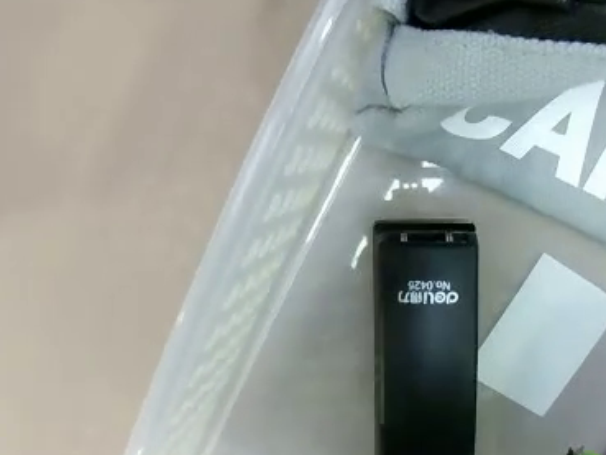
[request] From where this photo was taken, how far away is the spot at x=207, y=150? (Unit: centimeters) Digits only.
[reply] 20
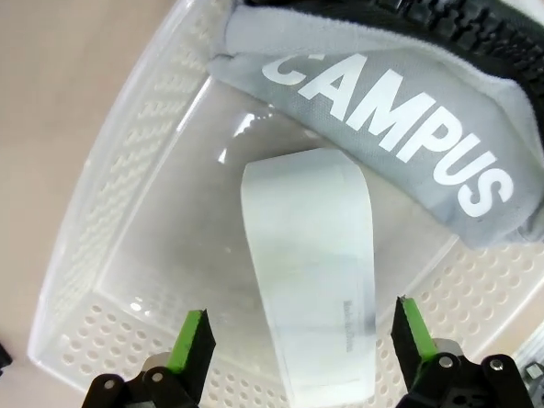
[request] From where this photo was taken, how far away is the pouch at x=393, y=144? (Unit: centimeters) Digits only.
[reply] 16
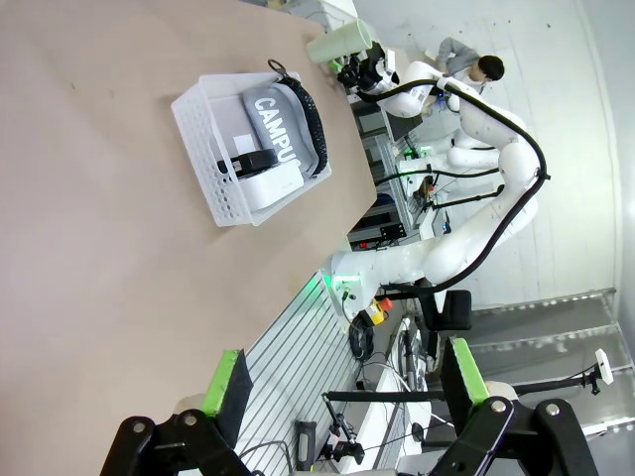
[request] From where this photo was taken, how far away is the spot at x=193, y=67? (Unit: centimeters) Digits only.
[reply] 51
